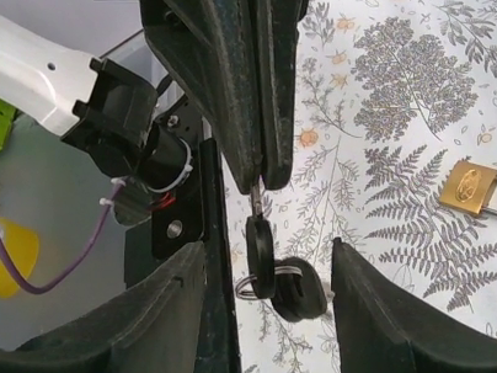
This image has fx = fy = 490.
Suppose you trimmed away the left half of the picture. Would most of the brass padlock remain?
yes
To set a cup down right next to the brass padlock, which side of the image should it go on, left or right?
right
